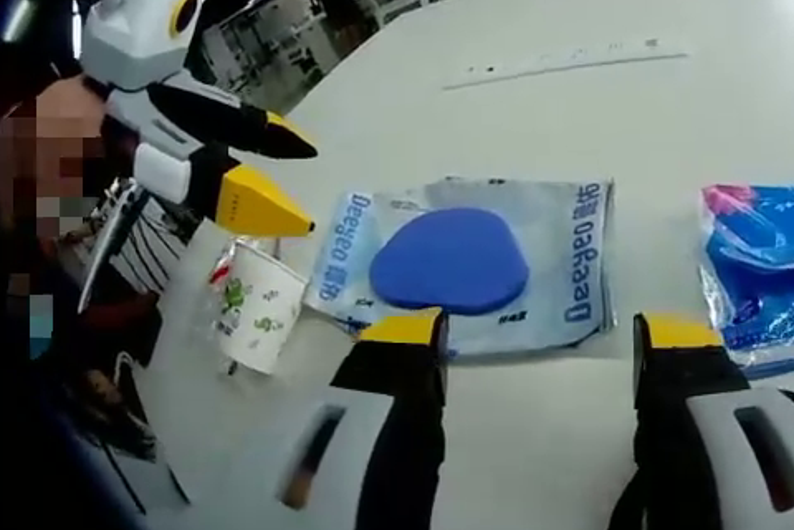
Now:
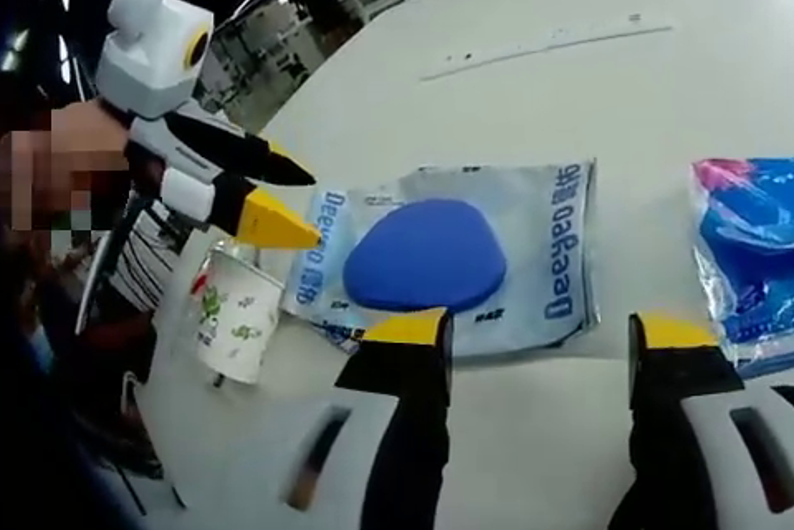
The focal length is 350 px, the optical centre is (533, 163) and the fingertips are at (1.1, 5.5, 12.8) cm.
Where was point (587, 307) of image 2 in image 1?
[605, 313]
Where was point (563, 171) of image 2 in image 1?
[583, 189]
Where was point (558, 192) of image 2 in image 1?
[579, 209]
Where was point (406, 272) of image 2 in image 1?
[430, 274]
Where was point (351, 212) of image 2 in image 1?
[376, 215]
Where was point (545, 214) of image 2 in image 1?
[566, 228]
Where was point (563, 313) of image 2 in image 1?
[582, 317]
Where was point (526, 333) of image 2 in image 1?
[547, 334]
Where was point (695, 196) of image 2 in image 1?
[703, 219]
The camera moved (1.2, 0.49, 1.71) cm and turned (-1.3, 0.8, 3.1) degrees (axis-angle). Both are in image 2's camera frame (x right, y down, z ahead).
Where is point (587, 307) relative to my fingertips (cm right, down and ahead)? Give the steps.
Same point in image 1: (605, 313)
Lens distortion: too large to triangulate
Depth by eye: about 12.8 cm
Right of the camera: about 2.1 cm
Down from the camera: about 5.7 cm
From the fingertips = (right, down, depth) - fingertips = (2.1, 5.7, 12.8) - (1.1, 5.5, 12.8) = (1.0, 0.2, 0.0) cm
Between the fingers? yes
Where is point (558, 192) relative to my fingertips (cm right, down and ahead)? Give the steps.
Same point in image 1: (579, 209)
Lens distortion: too large to triangulate
Depth by eye: about 18.9 cm
Right of the camera = (x - centre x) * depth / focal length = (558 - 533) * 18.9 / 350 = 1.3 cm
Down from the camera = (y - centre y) * depth / focal length = (192 - 163) * 18.9 / 350 = 1.6 cm
From the fingertips = (right, down, depth) - fingertips = (1.3, 1.6, 18.9) - (1.1, 5.5, 12.8) = (0.2, -3.9, 6.1) cm
Between the fingers? no
